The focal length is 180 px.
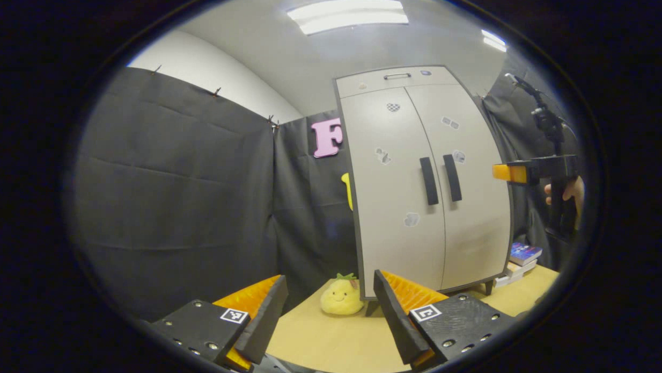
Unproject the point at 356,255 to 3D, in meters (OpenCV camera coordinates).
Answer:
(0.177, 0.531, 1.082)

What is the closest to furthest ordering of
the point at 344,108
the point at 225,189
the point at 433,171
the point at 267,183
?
the point at 433,171, the point at 344,108, the point at 225,189, the point at 267,183

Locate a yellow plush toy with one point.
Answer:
(342, 297)

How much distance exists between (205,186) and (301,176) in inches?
28.12

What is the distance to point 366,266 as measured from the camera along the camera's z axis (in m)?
0.489

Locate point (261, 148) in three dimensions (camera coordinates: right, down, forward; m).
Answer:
(-0.585, -0.371, 1.334)

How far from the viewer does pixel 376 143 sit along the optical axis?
54.5cm

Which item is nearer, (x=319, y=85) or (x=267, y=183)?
(x=267, y=183)

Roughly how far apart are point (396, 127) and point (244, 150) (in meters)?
1.068

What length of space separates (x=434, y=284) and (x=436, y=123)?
0.600 m

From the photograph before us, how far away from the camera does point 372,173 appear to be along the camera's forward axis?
535 mm

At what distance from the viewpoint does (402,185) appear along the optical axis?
490 mm

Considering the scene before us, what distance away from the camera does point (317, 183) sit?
1.259 metres

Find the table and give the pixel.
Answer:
(333, 343)

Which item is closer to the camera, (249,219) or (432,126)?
(432,126)

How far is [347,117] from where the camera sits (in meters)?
0.609

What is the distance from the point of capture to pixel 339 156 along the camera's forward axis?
126.7 cm

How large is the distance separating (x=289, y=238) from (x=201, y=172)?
32.17 inches

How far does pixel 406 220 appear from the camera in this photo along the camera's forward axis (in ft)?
1.537
